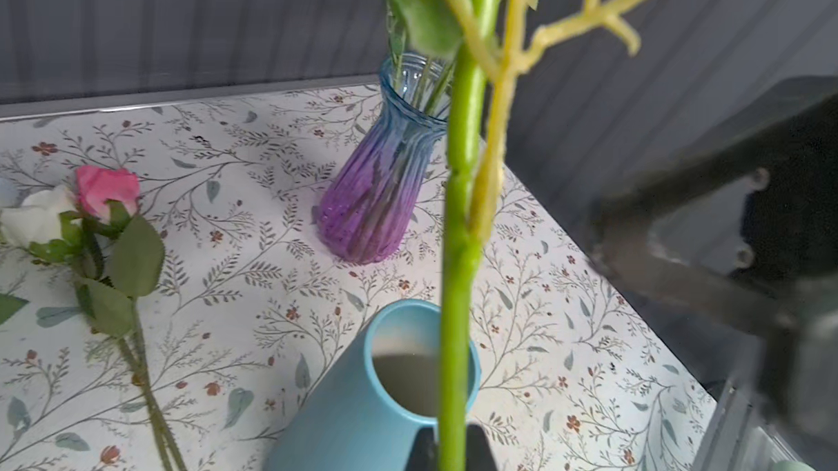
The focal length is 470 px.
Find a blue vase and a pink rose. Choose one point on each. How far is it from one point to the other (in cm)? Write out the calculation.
Blue vase: pixel (333, 467), depth: about 27.9 cm
Pink rose: pixel (103, 185), depth: about 42.4 cm
Offset in the image plane: about 29.3 cm
Depth offset = 42.4 - 27.9 = 14.5 cm
Total distance = sqrt(offset in the image plane^2 + depth offset^2) = sqrt(29.3^2 + 14.5^2) = 32.7 cm
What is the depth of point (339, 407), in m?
0.26
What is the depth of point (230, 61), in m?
0.65
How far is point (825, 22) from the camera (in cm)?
56.2
